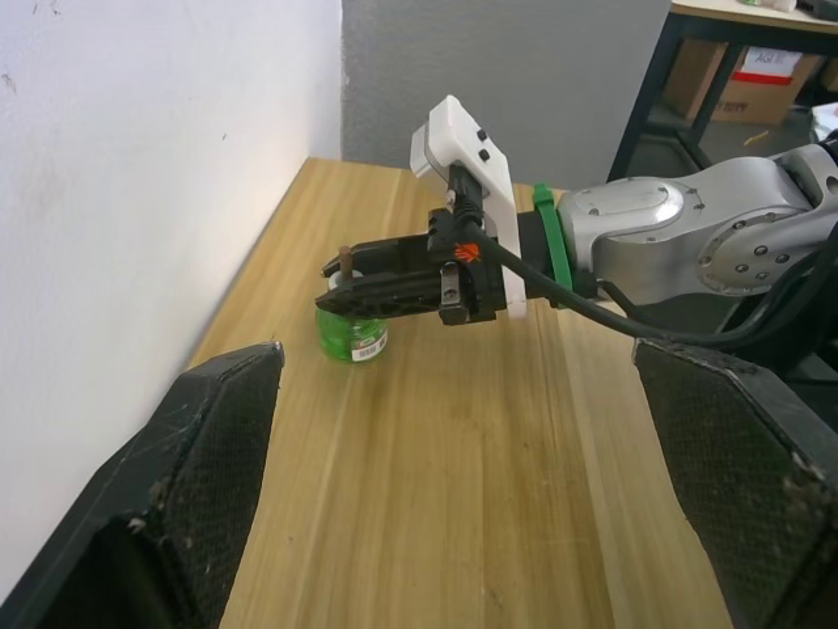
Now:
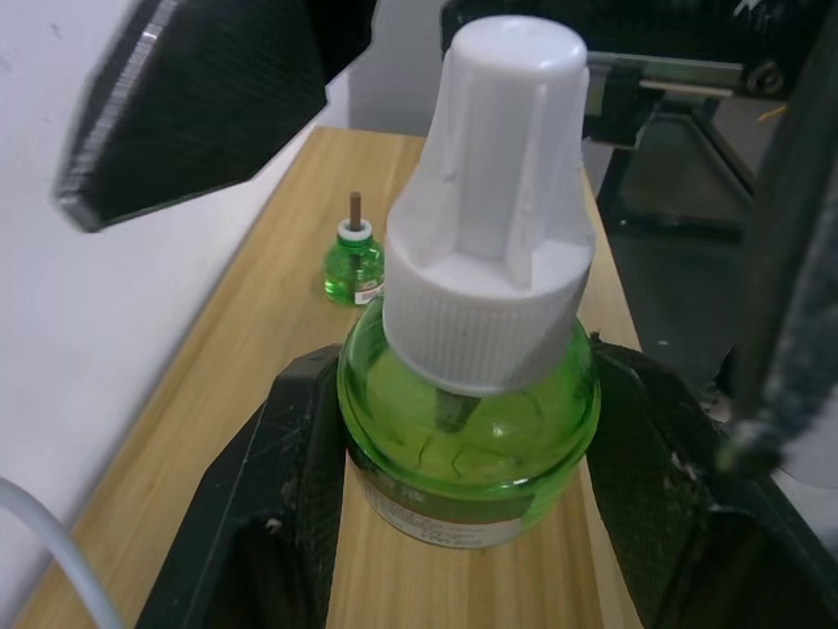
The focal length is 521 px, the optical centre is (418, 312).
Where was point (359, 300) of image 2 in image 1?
[357, 357]
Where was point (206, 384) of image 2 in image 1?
hidden
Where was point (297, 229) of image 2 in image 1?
[289, 275]
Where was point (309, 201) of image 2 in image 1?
[302, 241]
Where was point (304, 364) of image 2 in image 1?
on the gripper
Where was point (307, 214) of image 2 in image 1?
[299, 256]
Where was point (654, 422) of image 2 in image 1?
on the gripper
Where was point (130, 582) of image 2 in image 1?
out of view
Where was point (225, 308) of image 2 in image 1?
hidden
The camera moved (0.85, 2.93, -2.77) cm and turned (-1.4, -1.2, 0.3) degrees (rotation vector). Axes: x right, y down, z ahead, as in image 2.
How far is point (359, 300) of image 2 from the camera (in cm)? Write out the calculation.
Match in image 1: (357, 357)
Lens distortion: small
With the camera's turn undone = (357, 357) rotated by (1.4, 1.2, -0.3) degrees = (368, 344)
Parallax in y = 344 - 300 = 44 px
Pixels from centre = 344 - 312 = 32 px
Depth = (focal length * move down - pixels from centre * move ahead) / parallax = (521 * 2.93 - 32 * (-2.77)) / 44 = (1526.53 - (-88.64)) / 44 = 1615.17 / 44 = 36.7 cm
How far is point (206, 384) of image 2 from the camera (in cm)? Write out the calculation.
Match in image 1: hidden, so can't triangulate
Estimated depth: about 30.2 cm
